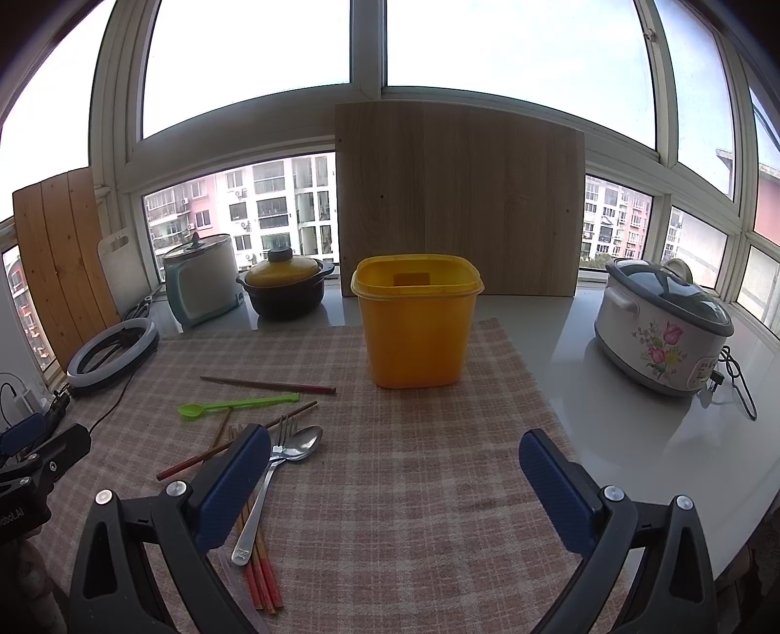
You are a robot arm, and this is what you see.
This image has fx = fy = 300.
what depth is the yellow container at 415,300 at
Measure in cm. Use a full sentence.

The yellow container at 415,300 lies at roughly 30 cm from the camera.

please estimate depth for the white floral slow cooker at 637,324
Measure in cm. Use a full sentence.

The z-distance from the camera to the white floral slow cooker at 637,324 is 33 cm.

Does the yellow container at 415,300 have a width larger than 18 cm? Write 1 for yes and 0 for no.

0

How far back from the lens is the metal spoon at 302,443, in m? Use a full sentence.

The depth of the metal spoon at 302,443 is 0.29 m.

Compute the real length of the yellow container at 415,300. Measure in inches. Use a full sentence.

Judging from the image, the yellow container at 415,300 is about 7 in long.

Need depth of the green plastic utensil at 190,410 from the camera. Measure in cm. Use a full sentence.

The distance between the lens and the green plastic utensil at 190,410 is 33 cm.

